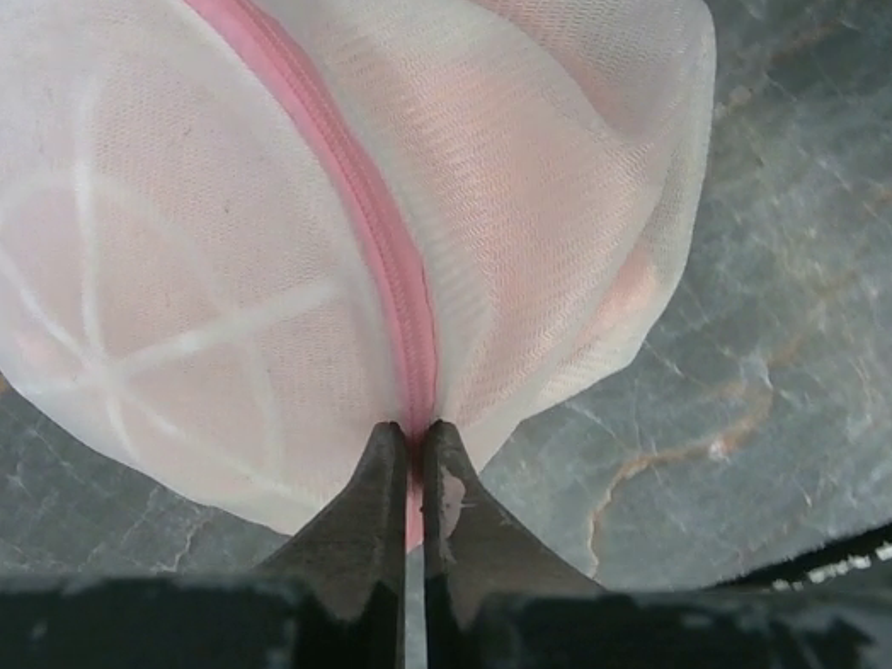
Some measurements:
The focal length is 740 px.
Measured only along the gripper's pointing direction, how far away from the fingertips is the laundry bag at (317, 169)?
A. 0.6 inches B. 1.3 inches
B.
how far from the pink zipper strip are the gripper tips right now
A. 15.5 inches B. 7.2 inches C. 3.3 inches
C.
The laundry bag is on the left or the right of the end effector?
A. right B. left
B.
